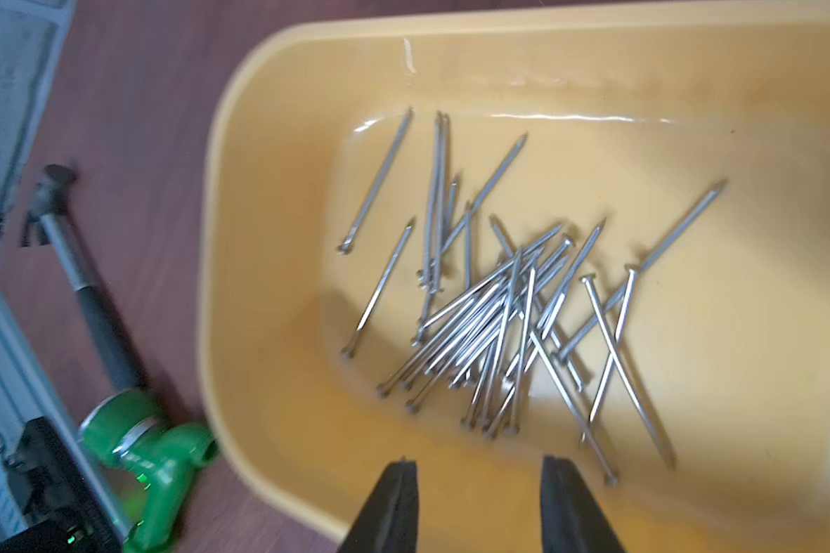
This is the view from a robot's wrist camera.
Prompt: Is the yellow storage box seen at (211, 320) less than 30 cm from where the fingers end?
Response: yes

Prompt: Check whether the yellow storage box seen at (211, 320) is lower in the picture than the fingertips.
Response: no

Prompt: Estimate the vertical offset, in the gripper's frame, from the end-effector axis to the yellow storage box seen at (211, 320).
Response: down: 2.9 cm

